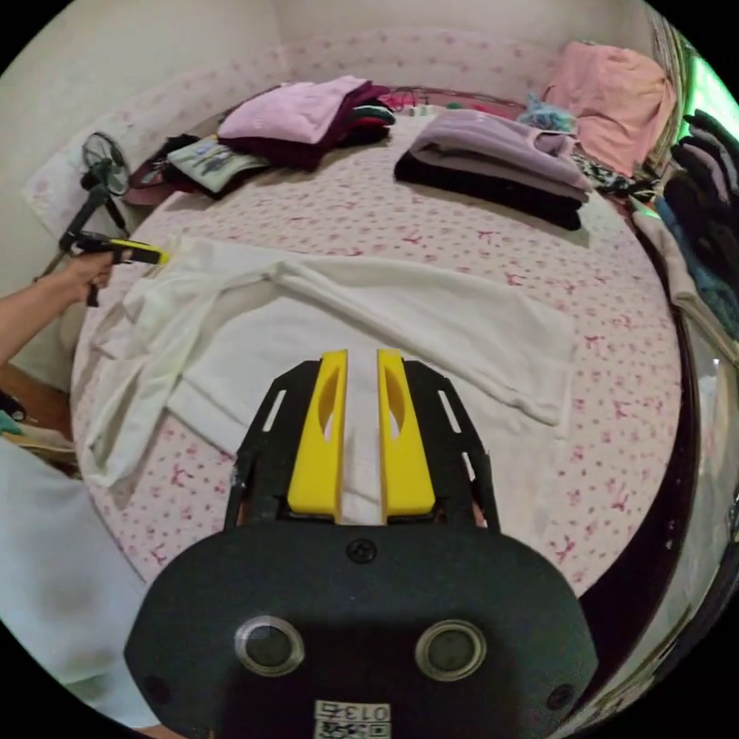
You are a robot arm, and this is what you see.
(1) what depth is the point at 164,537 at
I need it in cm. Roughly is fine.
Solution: 19 cm
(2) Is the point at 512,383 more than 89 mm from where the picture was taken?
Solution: yes
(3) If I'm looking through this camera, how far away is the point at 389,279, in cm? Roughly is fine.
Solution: 28 cm
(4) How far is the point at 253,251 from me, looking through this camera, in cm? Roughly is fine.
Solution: 33 cm
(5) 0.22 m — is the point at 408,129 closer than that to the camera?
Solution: no
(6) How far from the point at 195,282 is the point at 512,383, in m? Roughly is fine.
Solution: 0.43 m
